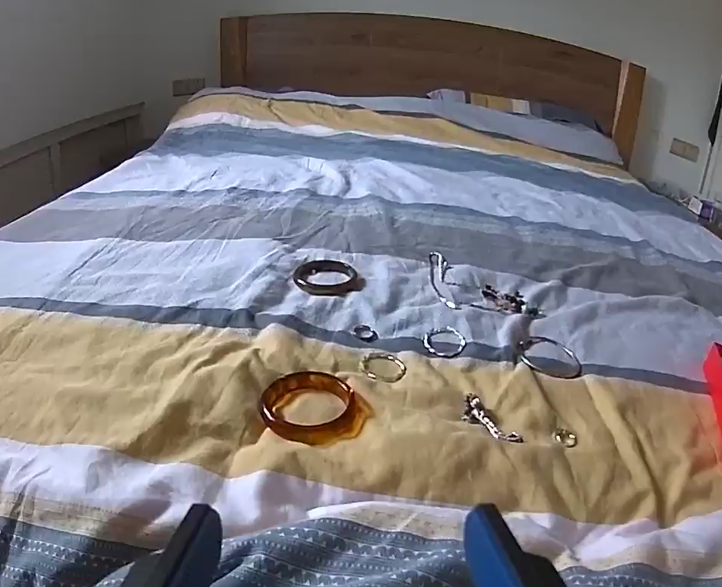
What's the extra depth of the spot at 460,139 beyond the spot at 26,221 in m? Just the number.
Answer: 0.77
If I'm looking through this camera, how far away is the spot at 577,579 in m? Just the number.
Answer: 0.21
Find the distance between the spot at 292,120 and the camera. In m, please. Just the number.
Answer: 1.53
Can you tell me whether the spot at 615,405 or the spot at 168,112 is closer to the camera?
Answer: spot at 615,405
